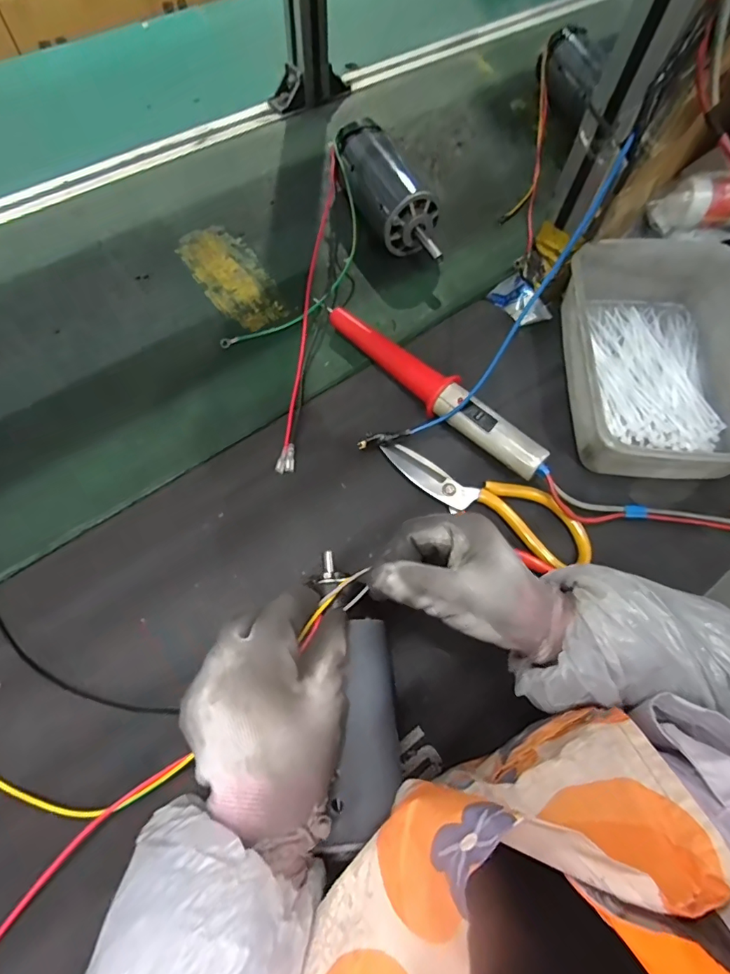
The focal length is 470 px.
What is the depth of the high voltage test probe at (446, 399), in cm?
43.2
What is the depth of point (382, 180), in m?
0.50
